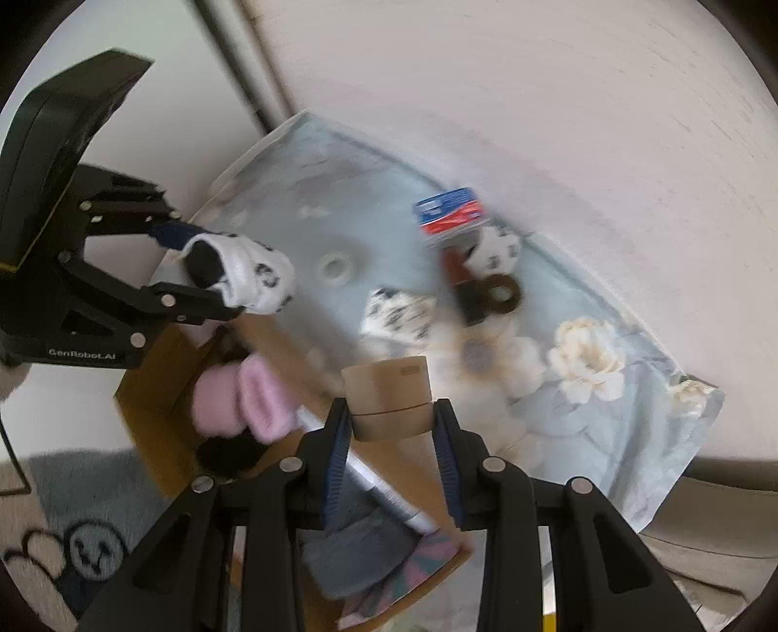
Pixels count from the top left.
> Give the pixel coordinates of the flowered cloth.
(608,389)
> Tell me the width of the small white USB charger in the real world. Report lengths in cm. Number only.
Not in the image
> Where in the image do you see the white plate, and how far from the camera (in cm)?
White plate not found
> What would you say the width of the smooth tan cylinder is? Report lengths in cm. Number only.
3.1
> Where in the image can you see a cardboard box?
(160,389)
